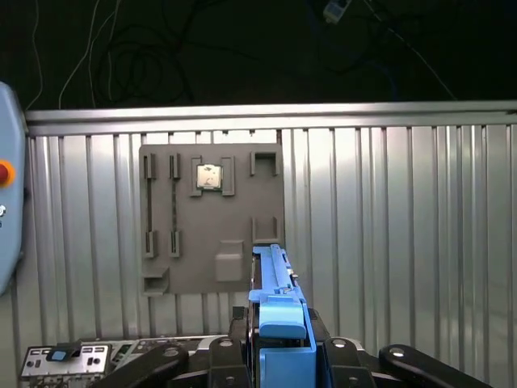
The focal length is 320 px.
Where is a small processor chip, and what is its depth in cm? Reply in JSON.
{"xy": [208, 177], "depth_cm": 45.3}
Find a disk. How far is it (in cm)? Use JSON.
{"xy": [274, 271], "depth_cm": 18.9}
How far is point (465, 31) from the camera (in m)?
1.34
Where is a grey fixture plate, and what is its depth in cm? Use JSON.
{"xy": [182, 234], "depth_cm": 46.6}
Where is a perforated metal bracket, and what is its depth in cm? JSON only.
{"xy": [73, 359], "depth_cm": 34.2}
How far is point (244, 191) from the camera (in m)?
0.47
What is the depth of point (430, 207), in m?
0.49
